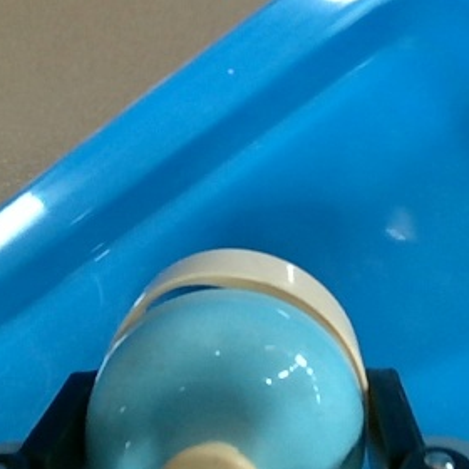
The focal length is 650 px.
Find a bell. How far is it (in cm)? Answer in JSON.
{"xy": [225, 427], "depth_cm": 11.7}
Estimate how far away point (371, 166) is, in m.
0.176
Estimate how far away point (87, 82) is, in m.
0.176
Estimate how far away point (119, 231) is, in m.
0.174
